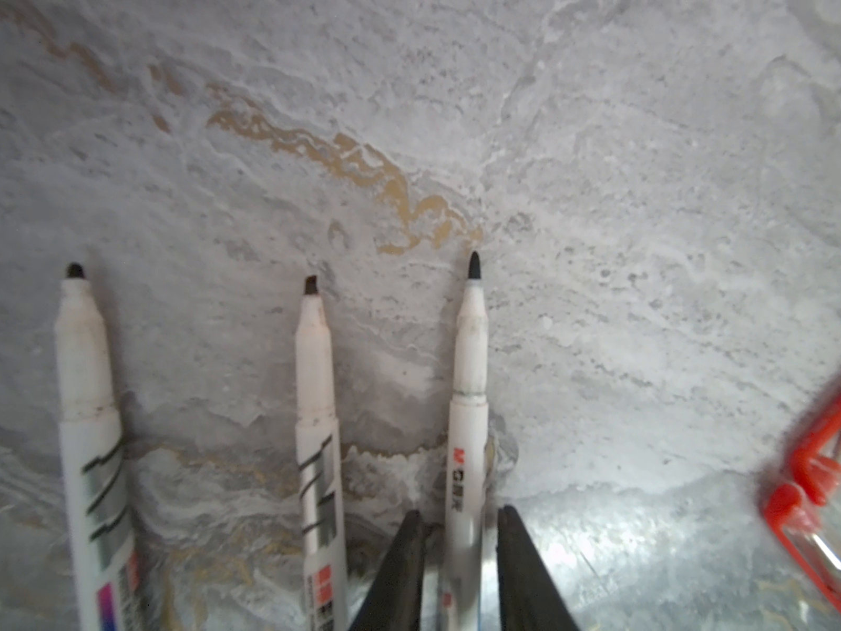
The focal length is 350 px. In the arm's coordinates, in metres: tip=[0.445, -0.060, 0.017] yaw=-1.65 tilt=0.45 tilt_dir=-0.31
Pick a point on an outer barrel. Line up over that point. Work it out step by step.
Outer barrel: at (470, 355)
Going straight down, the gripper lands at: (456, 530)
Gap right in the image ≈ 0.004 m
Gap up in the image ≈ 0.043 m
Image right, in the arm's axes = (cos(yaw), sin(yaw)) = (cos(-1.65), sin(-1.65)) = (-0.079, -0.997)
Image up, in the arm's axes = (-sin(yaw), cos(yaw)) = (0.997, -0.079)
Move = gap right × image right + gap up × image up = 0.004 × (-0.079, -0.997) + 0.043 × (0.997, -0.079) = (0.043, -0.007) m
Target = tip + move = (0.445, -0.060) + (0.043, -0.007) = (0.488, -0.067) m
Distance to move = √(0.043² + (-0.007)²) = 0.044 m
Already lined up (within 0.02 m)? 0.044 ≥ 0.02, so no
